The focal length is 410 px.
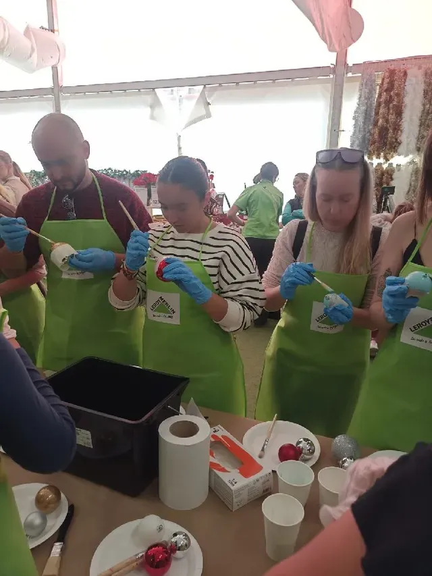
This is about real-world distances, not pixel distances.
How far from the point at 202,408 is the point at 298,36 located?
16.6 feet

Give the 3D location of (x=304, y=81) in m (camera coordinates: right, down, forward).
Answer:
(1.14, -2.65, 5.21)

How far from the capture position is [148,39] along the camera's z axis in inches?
210

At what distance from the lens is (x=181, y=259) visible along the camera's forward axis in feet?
5.44

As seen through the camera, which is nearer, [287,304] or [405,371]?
[405,371]

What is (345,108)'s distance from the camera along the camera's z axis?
5.02 m

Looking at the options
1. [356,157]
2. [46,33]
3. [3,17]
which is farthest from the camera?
[46,33]

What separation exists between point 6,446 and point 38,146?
1.47 meters

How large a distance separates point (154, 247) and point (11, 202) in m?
1.88

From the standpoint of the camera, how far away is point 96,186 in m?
1.91

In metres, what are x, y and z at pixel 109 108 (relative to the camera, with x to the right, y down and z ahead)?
(-1.65, -2.78, 6.28)

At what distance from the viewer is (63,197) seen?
1.91 metres

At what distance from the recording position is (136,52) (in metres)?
5.46

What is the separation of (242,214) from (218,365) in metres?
5.35

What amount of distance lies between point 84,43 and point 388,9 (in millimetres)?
3862

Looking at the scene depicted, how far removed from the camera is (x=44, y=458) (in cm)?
67

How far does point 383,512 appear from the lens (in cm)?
45

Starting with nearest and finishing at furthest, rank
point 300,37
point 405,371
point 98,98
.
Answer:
point 405,371 → point 300,37 → point 98,98

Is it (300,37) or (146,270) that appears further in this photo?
(300,37)

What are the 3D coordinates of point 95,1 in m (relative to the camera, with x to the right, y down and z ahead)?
(-1.51, -3.59, 5.08)

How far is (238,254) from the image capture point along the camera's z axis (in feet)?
5.40

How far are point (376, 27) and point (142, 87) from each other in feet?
9.86

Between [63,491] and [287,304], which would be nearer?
[63,491]
